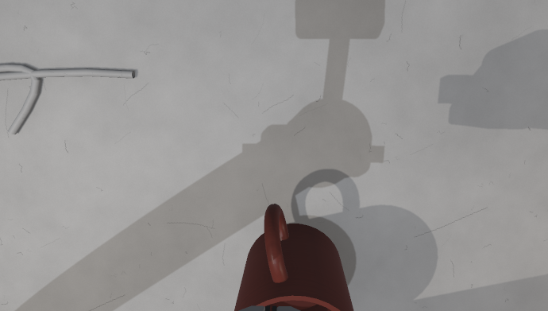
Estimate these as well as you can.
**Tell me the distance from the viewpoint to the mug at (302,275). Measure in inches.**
9.0 in

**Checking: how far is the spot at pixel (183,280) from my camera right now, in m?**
0.325 m

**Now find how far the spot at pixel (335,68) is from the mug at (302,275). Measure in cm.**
15.6 cm

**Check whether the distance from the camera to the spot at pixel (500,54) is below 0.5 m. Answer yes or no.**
yes

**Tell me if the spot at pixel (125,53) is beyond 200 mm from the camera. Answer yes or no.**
yes

